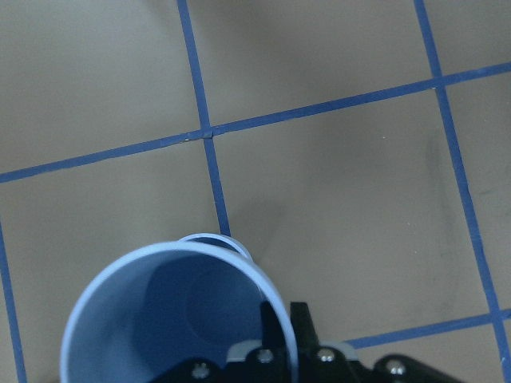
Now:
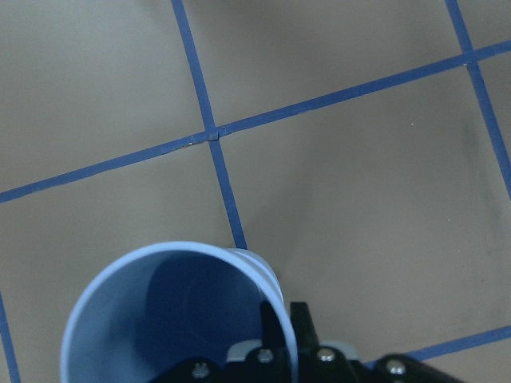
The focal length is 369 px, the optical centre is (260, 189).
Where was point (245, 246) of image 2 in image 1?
[229, 234]
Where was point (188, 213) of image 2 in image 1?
[180, 201]
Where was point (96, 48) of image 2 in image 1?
[107, 47]
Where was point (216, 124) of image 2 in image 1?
[211, 124]
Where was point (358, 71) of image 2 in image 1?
[340, 86]
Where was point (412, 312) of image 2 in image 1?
[371, 302]
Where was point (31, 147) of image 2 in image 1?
[42, 132]
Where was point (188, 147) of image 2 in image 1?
[184, 142]
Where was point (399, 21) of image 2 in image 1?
[380, 45]
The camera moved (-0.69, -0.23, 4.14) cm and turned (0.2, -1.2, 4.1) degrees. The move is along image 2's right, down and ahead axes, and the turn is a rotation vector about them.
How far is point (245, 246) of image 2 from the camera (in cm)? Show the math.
In image 1: (229, 234)
Lens distortion: small
Corrected for the turn = (229, 234) rotated by (-0.2, 1.2, -4.1) degrees = (240, 237)
Shift in y = 237 - 246 = -9 px, too small to triangulate
Depth ≈ 33.4 cm
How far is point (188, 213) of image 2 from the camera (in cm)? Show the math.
In image 1: (180, 201)
Lens distortion: small
Corrected for the turn = (180, 201) rotated by (-0.2, 1.2, -4.1) degrees = (189, 208)
Shift in y = 208 - 213 = -5 px, too small to triangulate
Depth ≈ 34.0 cm
